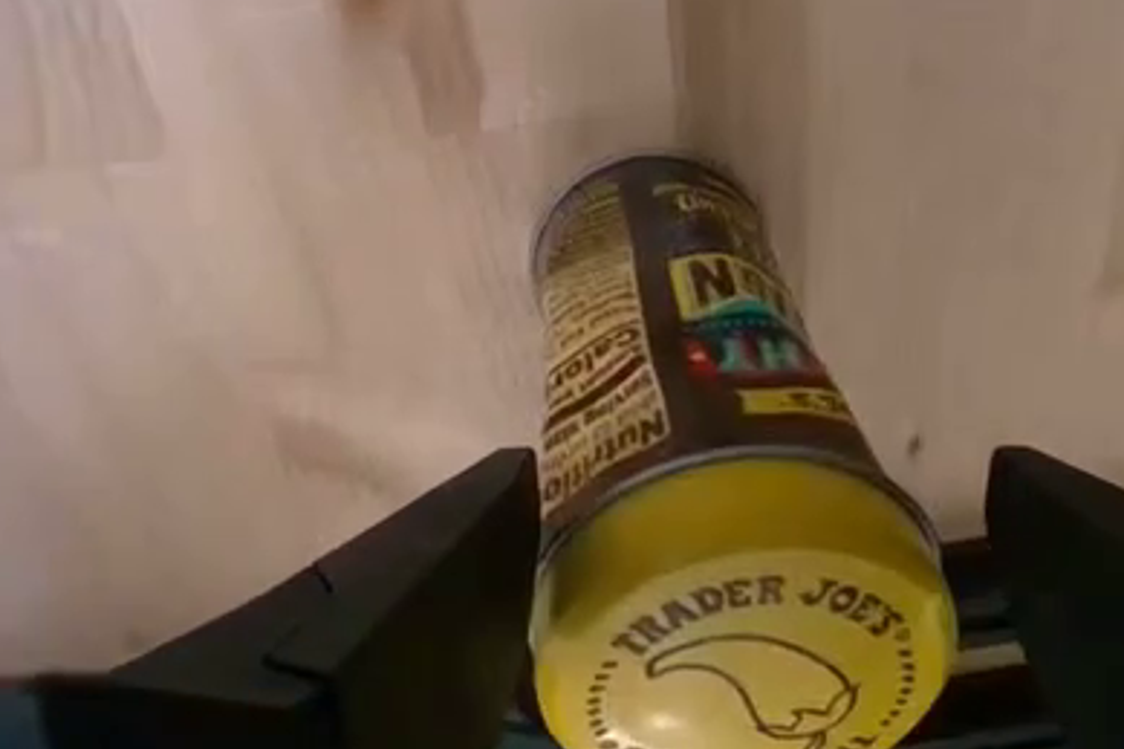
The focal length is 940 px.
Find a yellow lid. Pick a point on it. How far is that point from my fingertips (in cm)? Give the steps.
Where the fingertips would meet: pixel (759, 503), depth ≈ 11.0 cm
Yellow lid: pixel (744, 605), depth ≈ 9.6 cm
Ahead = object depth - fingertip depth = 9.6 - 11.0 = -1.4 cm
Right of the fingertips ≈ -0.3 cm
Down from the fingertips ≈ 0.8 cm
Straight-line distance = sqrt(ahead^2 + right^2 + down^2) = sqrt((-1.4)^2 + (-0.3)^2 + 0.8^2) = 1.6 cm
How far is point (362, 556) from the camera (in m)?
0.075
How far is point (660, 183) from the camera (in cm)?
17.2
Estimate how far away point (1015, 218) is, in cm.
20.0
